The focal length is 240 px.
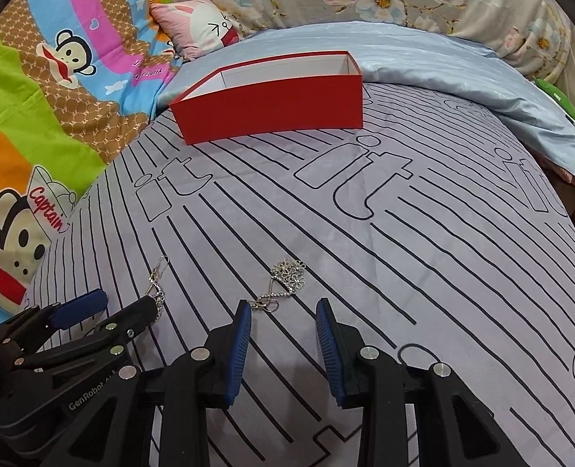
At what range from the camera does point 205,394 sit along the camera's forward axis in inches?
2.33

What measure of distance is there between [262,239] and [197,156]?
160 mm

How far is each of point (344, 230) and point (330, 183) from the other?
0.05m

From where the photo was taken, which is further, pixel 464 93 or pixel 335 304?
pixel 464 93

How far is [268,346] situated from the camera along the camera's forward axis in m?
0.13

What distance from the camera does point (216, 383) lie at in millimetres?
64

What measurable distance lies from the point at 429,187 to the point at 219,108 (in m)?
0.23

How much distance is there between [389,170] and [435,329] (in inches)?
5.45

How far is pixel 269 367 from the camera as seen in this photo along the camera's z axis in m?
0.12

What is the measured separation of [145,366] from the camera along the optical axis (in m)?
0.12

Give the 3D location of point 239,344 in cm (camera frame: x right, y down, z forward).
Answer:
(-1.8, 4.3, 8.7)

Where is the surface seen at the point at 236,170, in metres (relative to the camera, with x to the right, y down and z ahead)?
(-0.050, -0.063, 0.234)

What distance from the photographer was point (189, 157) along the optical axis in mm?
272

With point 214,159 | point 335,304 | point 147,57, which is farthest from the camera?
point 147,57

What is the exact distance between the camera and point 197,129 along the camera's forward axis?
0.28m

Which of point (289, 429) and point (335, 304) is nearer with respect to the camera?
point (289, 429)

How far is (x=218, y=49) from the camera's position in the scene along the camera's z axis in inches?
31.06
